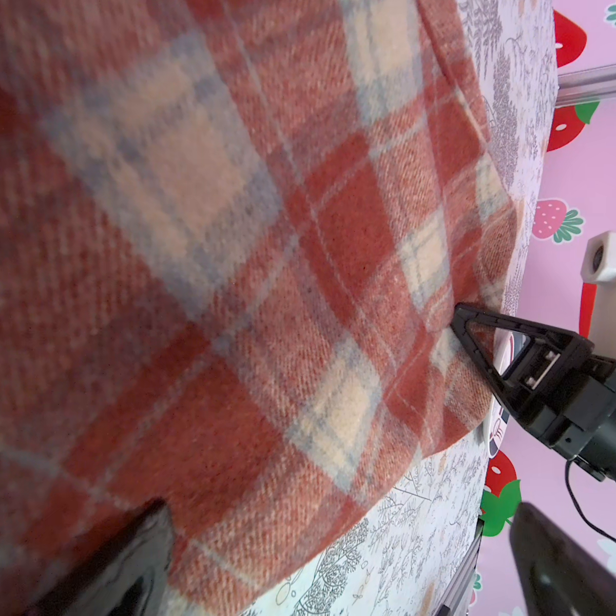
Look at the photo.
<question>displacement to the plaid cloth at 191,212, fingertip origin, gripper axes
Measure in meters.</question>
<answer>0.034 to the left, then 0.073 up, then 0.022 forward</answer>
